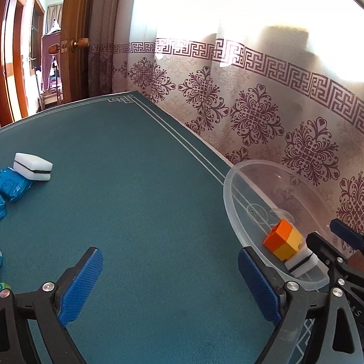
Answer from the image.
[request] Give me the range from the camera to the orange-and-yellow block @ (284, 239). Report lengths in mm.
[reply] 180 millimetres
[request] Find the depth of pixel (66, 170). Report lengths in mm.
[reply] 242 millimetres
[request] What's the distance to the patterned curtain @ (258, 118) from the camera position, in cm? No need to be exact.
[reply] 35 centimetres
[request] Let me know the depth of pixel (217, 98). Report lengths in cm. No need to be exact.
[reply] 31 centimetres
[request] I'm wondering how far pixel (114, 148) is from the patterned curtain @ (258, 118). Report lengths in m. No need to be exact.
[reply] 0.30 metres
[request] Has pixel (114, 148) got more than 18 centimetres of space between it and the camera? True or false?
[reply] true
